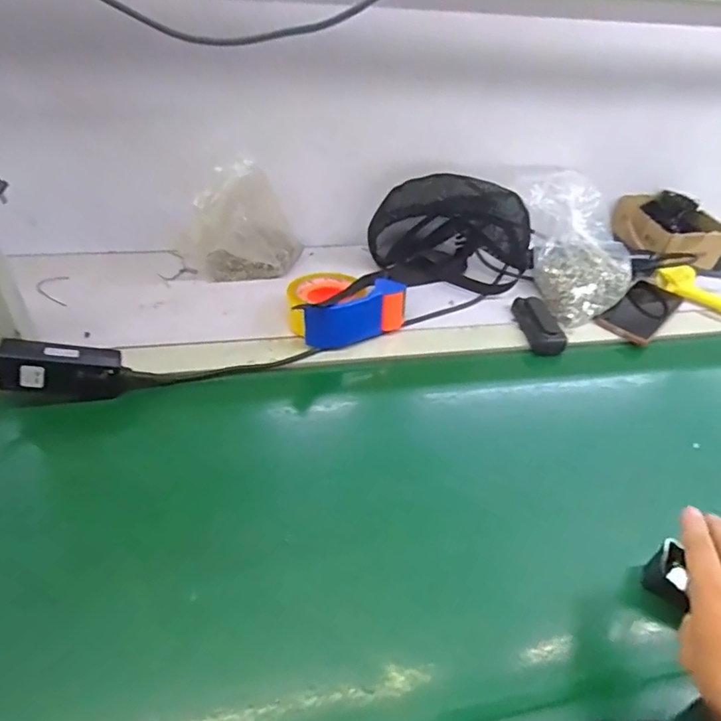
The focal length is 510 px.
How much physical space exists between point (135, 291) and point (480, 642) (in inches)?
30.26

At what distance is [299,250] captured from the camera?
0.854m

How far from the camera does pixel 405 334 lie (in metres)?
0.711

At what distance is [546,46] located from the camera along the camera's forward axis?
1007 mm

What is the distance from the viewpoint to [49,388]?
1.830 ft

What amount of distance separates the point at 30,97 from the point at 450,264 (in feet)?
2.036

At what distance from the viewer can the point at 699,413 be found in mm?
844

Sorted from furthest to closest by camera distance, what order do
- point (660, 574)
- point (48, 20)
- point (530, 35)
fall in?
1. point (530, 35)
2. point (48, 20)
3. point (660, 574)

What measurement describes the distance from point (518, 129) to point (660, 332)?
0.582 meters

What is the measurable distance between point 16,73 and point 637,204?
98.2cm

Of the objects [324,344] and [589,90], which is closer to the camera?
[324,344]

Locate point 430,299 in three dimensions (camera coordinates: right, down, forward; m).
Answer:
(0.107, -0.093, 0.784)

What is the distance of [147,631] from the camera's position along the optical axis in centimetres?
72.7

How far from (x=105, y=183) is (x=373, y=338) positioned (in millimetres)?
586

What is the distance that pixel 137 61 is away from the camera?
83.2 cm

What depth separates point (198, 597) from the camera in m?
0.772

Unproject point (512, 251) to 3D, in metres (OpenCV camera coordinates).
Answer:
(0.242, -0.173, 0.818)

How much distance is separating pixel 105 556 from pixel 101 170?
62.6 centimetres

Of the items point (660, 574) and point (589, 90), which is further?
point (589, 90)

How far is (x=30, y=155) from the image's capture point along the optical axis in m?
0.695

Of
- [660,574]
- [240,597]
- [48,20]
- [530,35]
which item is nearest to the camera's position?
[660,574]

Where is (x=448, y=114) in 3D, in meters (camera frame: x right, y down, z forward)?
(0.182, -0.509, 1.064)

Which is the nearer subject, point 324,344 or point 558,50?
point 324,344
